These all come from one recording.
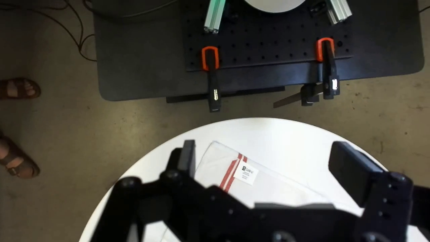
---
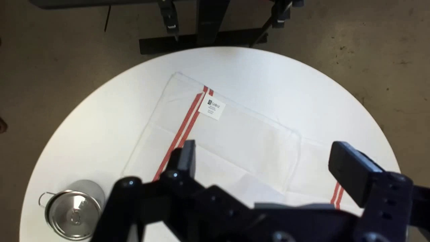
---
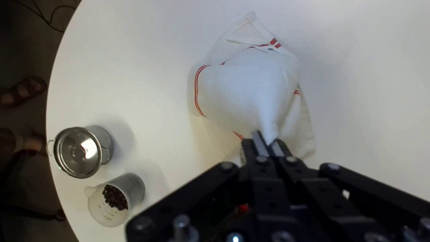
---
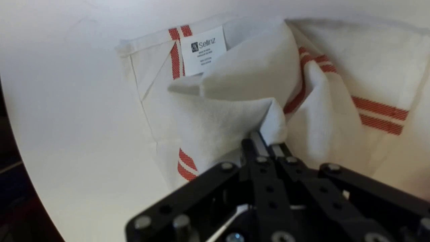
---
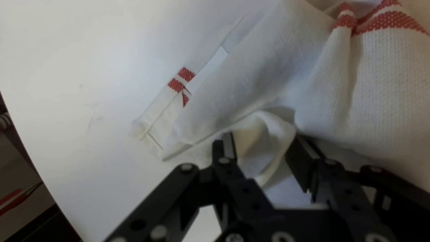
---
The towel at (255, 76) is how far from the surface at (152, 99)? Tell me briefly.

My estimate is 121 millimetres.

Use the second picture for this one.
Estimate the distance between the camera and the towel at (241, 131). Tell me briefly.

It's roughly 563 millimetres from the lens.

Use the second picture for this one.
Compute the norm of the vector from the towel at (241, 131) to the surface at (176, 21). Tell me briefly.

Approximately 270 millimetres.

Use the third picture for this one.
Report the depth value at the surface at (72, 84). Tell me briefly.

Around 546 millimetres.

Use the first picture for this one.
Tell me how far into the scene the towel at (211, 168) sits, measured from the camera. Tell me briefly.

Somewhere near 604 millimetres.

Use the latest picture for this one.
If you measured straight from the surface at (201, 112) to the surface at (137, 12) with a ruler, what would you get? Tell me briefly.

110 millimetres

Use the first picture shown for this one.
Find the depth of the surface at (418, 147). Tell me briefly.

Roughly 1365 millimetres from the viewpoint.

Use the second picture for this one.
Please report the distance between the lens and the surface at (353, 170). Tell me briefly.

136 millimetres or so.

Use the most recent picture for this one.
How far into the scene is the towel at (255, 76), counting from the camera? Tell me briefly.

Its depth is about 145 millimetres.

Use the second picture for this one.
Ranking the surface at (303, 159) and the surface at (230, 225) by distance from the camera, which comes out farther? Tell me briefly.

The surface at (303, 159) sits farther back.

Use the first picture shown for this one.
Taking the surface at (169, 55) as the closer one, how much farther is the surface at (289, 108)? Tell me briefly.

Looks like 910 millimetres.

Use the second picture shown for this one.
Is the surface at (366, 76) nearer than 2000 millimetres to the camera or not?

Yes

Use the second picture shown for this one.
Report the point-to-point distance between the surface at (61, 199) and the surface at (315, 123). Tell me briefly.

About 559 millimetres.

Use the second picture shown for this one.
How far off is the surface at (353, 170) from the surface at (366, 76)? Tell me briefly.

Around 1426 millimetres, point to point.

